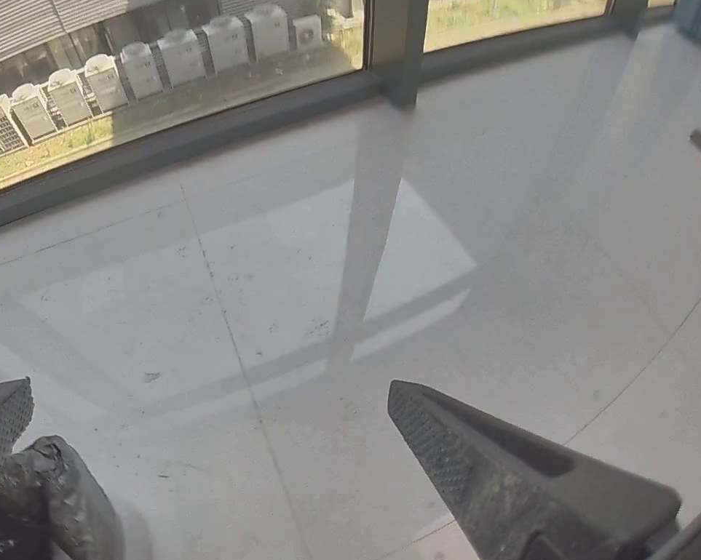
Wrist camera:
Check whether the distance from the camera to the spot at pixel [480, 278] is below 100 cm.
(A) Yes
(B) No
A
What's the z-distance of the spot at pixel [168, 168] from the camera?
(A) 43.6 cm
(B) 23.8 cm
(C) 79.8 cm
C
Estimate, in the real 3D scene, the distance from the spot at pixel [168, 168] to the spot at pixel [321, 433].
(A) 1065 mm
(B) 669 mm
B
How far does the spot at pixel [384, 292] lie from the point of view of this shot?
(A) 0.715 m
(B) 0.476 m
A
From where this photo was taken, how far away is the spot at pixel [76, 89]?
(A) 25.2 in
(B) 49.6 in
A
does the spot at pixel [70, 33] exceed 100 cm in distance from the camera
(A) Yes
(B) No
B
